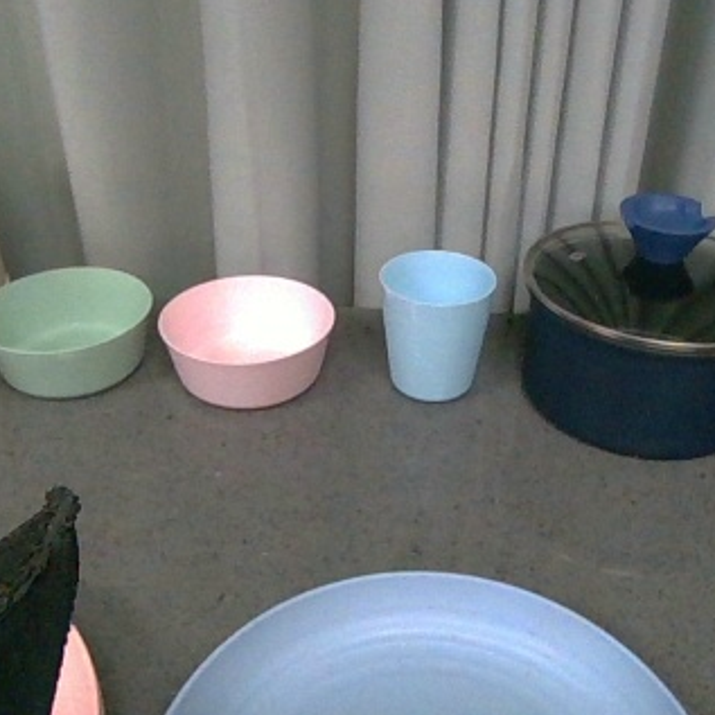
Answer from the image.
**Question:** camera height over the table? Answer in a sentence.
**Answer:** The lens's height over the table is 0.350 m.

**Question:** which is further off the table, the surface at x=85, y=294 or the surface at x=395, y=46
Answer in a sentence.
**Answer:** The one that's higher is the surface at x=395, y=46.

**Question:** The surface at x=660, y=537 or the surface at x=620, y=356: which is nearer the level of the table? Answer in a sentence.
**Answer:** Of the surface at x=660, y=537 and the surface at x=620, y=356, the surface at x=660, y=537 is lower.

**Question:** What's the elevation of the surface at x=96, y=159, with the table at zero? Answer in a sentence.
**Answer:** Relative to the table, the height of the surface at x=96, y=159 is 0.120 m.

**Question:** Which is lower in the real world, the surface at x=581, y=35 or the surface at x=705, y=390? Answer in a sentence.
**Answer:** The one that's lower is the surface at x=705, y=390.

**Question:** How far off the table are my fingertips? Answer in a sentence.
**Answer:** The tool tip's height over the table is 0.279 m.

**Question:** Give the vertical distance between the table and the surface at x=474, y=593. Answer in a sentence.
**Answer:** Relative to the table, the height of the surface at x=474, y=593 is 0.026 m.

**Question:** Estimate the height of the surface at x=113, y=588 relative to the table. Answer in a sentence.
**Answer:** The surface at x=113, y=588 is 0.000 m above the table.

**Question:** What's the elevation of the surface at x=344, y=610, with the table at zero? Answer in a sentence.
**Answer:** Measured up from the table, the surface at x=344, y=610 is at 0.022 m.

